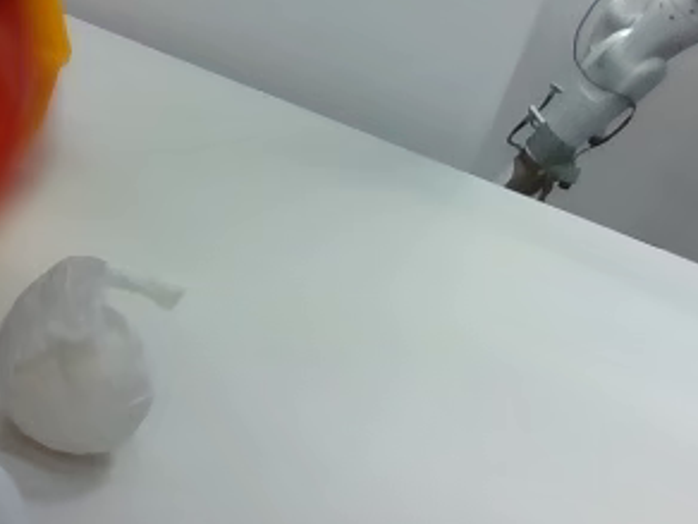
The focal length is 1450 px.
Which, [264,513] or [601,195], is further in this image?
[601,195]

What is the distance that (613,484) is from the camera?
0.572 metres

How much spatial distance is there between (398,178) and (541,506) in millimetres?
314

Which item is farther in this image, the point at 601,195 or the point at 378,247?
the point at 601,195

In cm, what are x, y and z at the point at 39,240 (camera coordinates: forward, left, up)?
(58.0, 12.5, 0.8)

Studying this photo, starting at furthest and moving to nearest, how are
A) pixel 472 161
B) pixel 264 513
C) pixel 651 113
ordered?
pixel 651 113, pixel 472 161, pixel 264 513

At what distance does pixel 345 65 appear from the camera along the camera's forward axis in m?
0.910

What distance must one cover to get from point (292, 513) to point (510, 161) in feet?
6.139

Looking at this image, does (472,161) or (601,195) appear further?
(601,195)

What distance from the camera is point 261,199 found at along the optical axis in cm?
71.3

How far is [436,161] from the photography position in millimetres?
867

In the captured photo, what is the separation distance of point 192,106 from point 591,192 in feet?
6.757

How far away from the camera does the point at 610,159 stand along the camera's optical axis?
276.8cm

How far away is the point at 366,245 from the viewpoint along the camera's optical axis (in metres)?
0.706

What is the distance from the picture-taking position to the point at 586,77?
2063 mm

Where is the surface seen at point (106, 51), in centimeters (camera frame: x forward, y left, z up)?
(84.5, 14.2, 12.4)

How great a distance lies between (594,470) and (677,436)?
71 millimetres

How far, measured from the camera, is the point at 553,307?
0.721 m

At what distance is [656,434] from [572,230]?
0.229 m

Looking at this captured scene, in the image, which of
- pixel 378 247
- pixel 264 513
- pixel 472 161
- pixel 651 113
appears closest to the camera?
pixel 264 513

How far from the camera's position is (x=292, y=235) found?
2.248ft

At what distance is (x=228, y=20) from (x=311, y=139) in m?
0.127

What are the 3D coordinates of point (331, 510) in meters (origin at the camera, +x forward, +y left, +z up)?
(0.479, 0.006, -0.081)
